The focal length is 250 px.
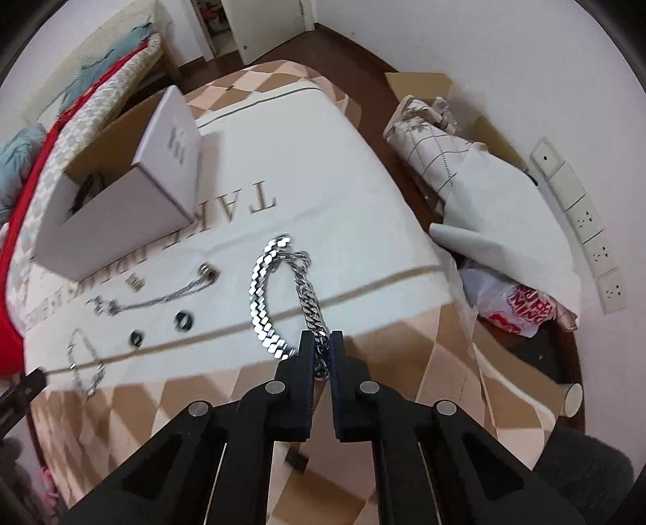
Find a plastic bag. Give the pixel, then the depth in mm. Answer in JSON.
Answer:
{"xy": [512, 307], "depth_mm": 402}

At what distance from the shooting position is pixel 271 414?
7.1cm

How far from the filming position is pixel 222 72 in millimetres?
1163

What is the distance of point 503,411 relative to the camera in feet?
0.422

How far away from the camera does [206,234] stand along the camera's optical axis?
16.5 centimetres

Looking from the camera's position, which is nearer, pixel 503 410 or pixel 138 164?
pixel 138 164

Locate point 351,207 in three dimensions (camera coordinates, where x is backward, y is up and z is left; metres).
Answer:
(-0.159, 0.044, -0.020)

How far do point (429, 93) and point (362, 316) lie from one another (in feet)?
2.442

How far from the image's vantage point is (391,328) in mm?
129

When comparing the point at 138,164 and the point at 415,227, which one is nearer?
the point at 138,164

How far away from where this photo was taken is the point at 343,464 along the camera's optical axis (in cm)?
10.8

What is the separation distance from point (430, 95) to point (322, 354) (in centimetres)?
76.8

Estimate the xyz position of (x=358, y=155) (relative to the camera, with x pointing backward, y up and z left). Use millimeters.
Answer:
(-176, 92, -29)

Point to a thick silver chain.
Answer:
(262, 291)

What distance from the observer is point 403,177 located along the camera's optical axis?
698 mm

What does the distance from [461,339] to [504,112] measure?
2.325ft

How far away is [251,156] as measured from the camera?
0.187 metres

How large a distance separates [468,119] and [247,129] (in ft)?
2.248

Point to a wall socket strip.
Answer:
(586, 222)

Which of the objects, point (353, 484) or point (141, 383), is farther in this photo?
point (141, 383)

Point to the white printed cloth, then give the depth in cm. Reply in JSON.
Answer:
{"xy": [323, 170], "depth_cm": 17.3}
